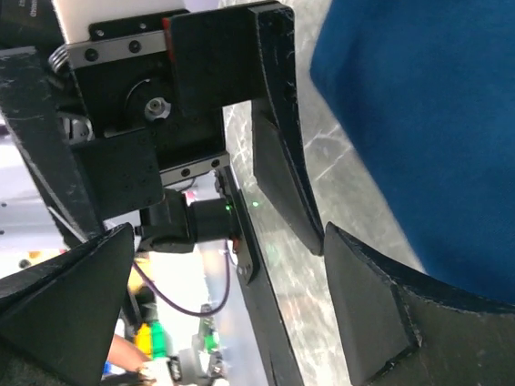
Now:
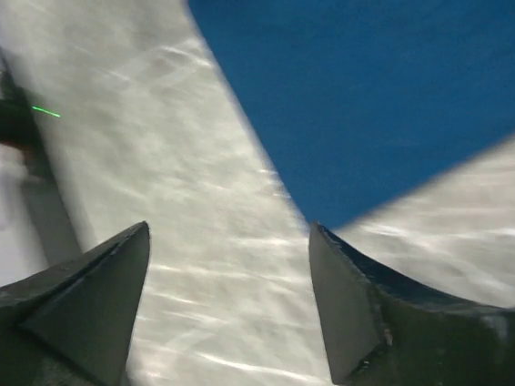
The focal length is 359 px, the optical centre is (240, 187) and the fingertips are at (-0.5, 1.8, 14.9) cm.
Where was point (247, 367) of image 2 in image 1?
out of view
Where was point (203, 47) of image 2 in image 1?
[340, 130]
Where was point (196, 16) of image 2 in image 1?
[327, 101]
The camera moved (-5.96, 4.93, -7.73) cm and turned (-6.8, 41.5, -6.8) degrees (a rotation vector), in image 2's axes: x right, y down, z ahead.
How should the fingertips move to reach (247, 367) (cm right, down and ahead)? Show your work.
Same point in image 1: out of view, so can't triangulate
Estimated depth ≈ 29.7 cm
Right of the camera = (x − centre x) × depth / focal length = (247 − 240) × 29.7 / 359 = 0.6 cm
Down from the camera = (y − centre y) × depth / focal length = (367 − 187) × 29.7 / 359 = 14.9 cm
From the fingertips = (right, down, depth) − fingertips = (0.6, 14.9, 29.7) − (-0.5, 1.8, 14.9) = (1.1, 13.1, 14.8) cm
Is that point where the fingertips would close? no
